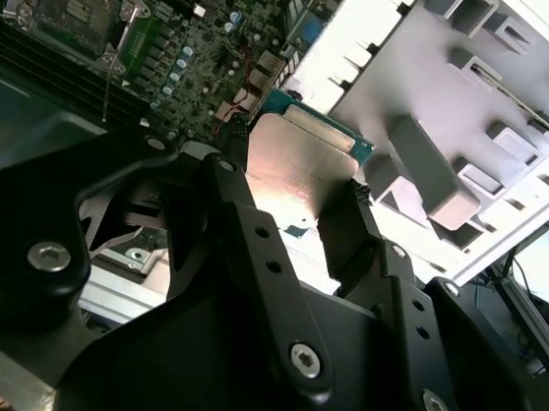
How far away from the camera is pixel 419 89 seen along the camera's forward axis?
36.8 centimetres

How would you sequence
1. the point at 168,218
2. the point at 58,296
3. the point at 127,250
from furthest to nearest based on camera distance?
1. the point at 127,250
2. the point at 168,218
3. the point at 58,296

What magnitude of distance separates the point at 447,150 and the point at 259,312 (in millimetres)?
389

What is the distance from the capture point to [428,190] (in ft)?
0.965

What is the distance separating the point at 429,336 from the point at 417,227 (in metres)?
0.409

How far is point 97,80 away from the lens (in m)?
0.343

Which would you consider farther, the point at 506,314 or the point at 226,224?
the point at 506,314

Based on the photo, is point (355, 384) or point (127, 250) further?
point (127, 250)

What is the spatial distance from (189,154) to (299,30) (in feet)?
0.461

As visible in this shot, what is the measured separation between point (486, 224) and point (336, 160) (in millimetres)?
404

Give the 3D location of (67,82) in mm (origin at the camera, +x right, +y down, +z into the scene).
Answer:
(-187, -112, 343)

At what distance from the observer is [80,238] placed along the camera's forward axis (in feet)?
0.226

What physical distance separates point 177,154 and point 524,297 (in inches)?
56.84

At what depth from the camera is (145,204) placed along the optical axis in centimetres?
10.3

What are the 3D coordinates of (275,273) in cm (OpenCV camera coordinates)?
(0.0, 1.3, 7.7)

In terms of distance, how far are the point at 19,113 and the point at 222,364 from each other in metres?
0.348

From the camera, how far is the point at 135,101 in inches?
13.94

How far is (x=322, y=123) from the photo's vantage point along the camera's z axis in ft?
0.450

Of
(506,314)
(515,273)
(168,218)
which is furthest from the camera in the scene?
(506,314)

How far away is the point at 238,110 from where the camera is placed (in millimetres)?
331

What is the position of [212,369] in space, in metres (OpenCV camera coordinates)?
(-0.010, 0.026, 0.063)

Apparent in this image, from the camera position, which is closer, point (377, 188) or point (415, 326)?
point (415, 326)

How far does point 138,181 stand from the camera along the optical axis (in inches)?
3.83
